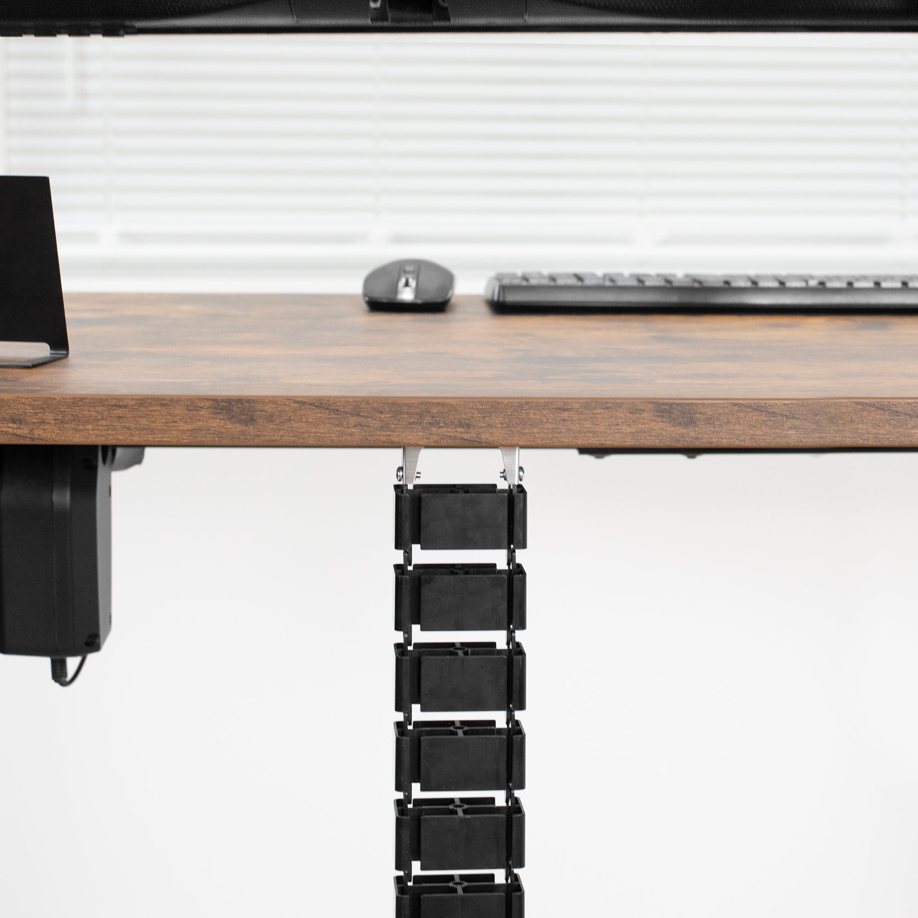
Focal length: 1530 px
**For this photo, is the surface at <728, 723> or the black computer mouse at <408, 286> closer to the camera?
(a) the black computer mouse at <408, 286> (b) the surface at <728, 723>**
a

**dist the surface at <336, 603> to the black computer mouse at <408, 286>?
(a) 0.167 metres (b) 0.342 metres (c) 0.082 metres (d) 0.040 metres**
b

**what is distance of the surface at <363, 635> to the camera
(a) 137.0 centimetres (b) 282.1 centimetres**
a

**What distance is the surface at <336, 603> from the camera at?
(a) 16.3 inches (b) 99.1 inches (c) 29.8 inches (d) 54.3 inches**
d

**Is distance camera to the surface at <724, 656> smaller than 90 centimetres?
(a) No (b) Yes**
a

